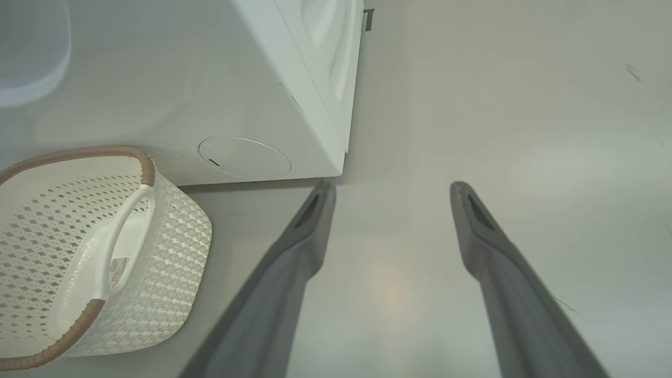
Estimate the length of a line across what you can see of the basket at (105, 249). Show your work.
Actual size: about 23.3 cm
Opposite edges: (105, 147), (105, 353)
Size in the image = 353 - 147 = 206 px
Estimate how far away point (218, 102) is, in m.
0.285
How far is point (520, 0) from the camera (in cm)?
60.6
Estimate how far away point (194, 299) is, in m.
0.394
